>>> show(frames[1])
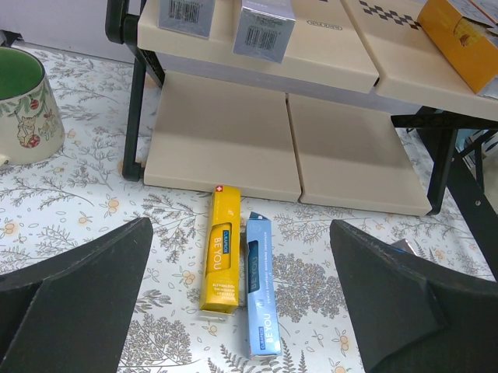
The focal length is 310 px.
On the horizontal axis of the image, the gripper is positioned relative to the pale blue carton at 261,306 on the left.
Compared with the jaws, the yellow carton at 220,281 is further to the left in the image.
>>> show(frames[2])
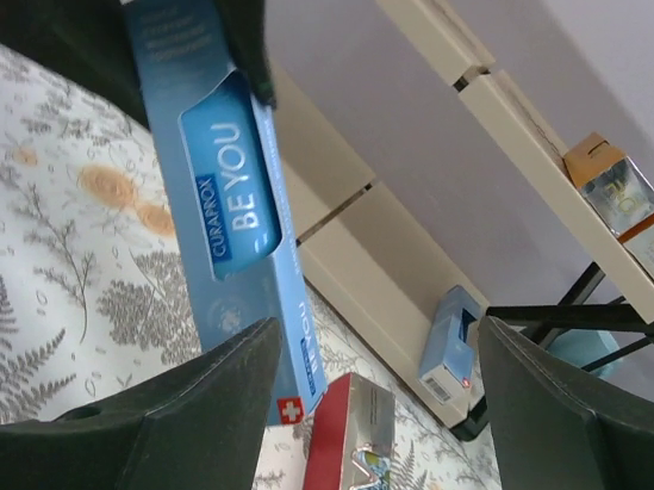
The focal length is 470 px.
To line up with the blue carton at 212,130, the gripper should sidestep left.
